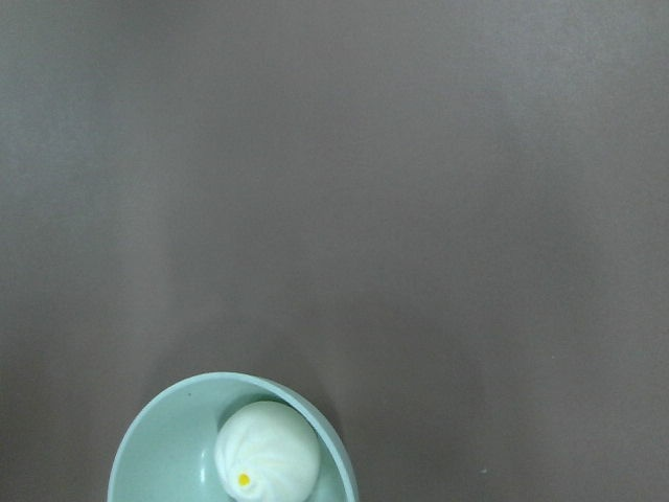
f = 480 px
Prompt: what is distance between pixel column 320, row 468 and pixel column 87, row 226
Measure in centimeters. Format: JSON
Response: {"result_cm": 23.6}

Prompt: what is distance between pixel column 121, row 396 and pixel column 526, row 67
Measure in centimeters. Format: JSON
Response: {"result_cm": 32.6}

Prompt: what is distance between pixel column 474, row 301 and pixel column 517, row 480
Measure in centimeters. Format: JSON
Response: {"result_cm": 9.4}

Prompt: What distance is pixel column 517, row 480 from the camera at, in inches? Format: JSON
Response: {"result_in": 9.8}

